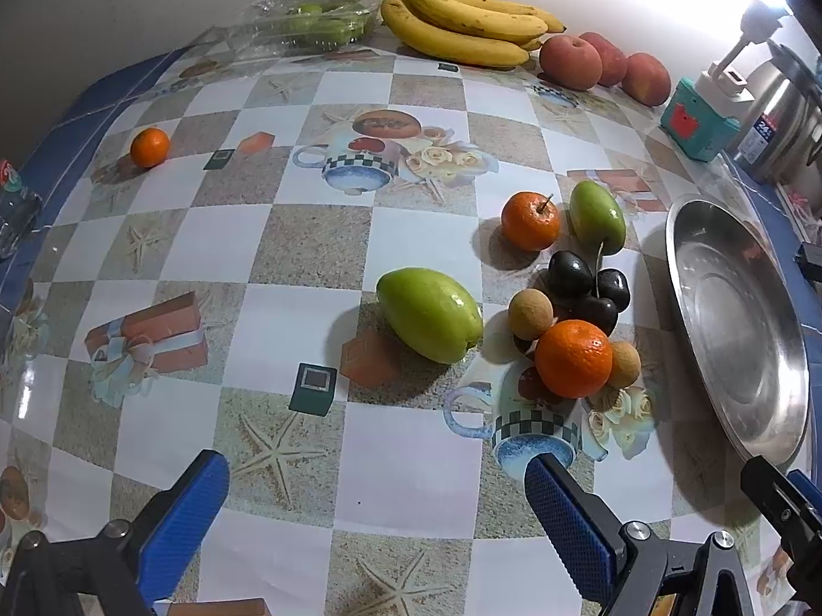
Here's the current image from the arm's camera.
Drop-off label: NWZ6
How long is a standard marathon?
About 42.2 kilometres

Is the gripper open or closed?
The gripper is open.

Find the true width of the big green fruit at [429, 321]. Give it in meters. Answer in JSON.
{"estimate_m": 0.051}

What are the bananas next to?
Three reddish round fruits

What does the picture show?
A robot gripper reaches over a table with a checkered, patterned cover, where various fruits and a shiny metal dish are laid out.

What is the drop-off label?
The drop-off label is NWZ6.

